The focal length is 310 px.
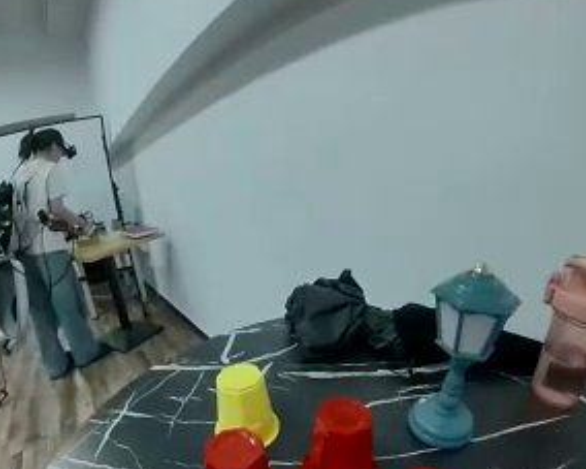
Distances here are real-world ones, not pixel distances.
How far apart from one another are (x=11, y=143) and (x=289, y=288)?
2.727 m

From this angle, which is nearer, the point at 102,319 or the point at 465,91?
the point at 465,91

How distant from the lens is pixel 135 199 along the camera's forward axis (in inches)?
109.94

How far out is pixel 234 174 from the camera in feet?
4.133

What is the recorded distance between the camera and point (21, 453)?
2.878ft

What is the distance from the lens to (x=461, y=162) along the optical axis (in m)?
0.574

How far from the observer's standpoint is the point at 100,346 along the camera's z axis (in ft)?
6.116

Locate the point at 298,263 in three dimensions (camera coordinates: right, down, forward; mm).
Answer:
(17, 92, 1018)

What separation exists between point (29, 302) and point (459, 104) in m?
2.103

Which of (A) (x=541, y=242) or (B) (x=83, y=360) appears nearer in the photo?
(A) (x=541, y=242)

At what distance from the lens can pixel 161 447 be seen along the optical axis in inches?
10.68

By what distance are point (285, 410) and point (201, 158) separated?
1.355 m

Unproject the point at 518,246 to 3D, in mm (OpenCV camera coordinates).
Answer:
(397, 1, 499)

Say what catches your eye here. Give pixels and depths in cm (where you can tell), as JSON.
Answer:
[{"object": "small teal lamp", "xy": [469, 348], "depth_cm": 25.0}, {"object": "pink bottle", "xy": [576, 327]}, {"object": "dark cloth", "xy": [337, 315], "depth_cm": 47.2}]

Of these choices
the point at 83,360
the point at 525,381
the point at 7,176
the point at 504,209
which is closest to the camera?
the point at 525,381

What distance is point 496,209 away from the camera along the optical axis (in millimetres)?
529

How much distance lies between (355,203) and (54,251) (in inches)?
64.96

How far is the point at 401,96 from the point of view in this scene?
65.6 centimetres
